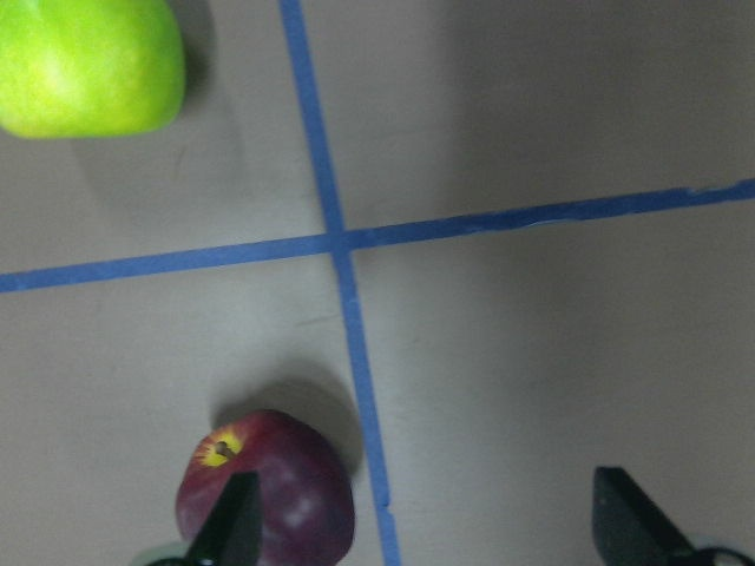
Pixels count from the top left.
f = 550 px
Input: How far am I from the green apple @ (92,67), measured at the fingertips in centimetres?
Output: 18.6 centimetres.
Input: Need to know: does aligning with the red apple @ (304,488) require a leftward move of the jaws?
Output: Yes.
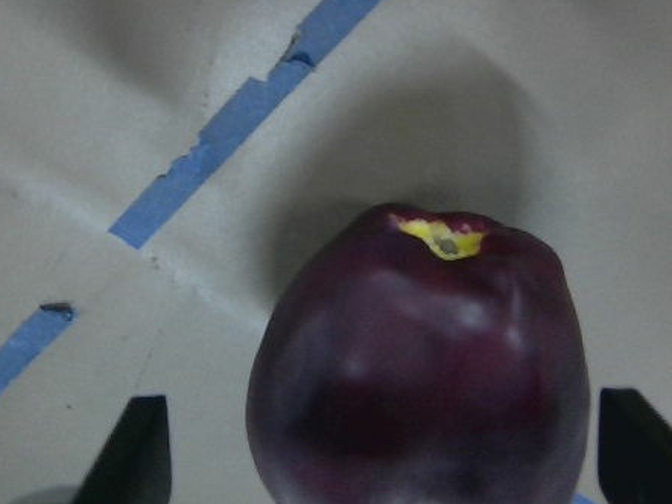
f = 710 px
Input: How far am I from the maroon apple, measured at the fingertips in centimetres?
Output: 2.3 centimetres.
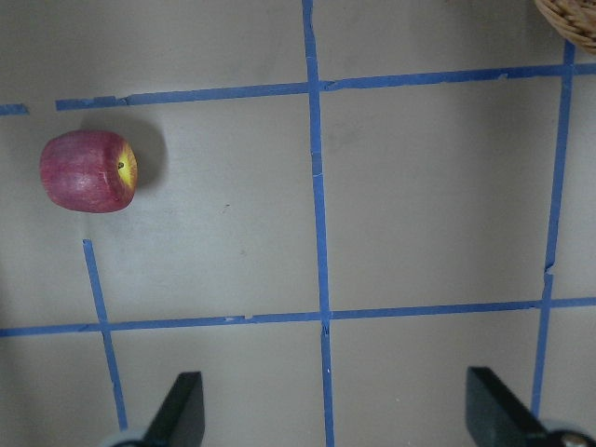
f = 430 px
Input: How far am I from the red apple, measured at the fingertips in centimetres?
Output: 30.2 centimetres.
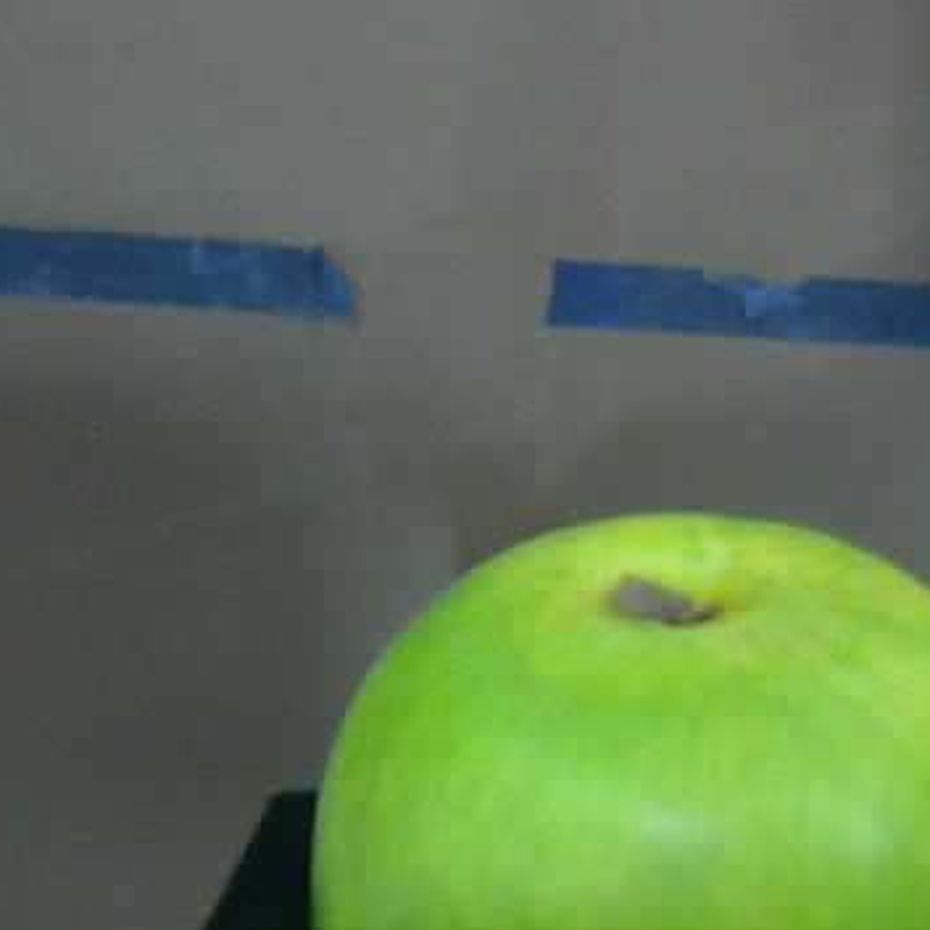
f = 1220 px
Input: How far am I from the green apple, measured at the fingertips in centimetres?
Output: 3.4 centimetres.
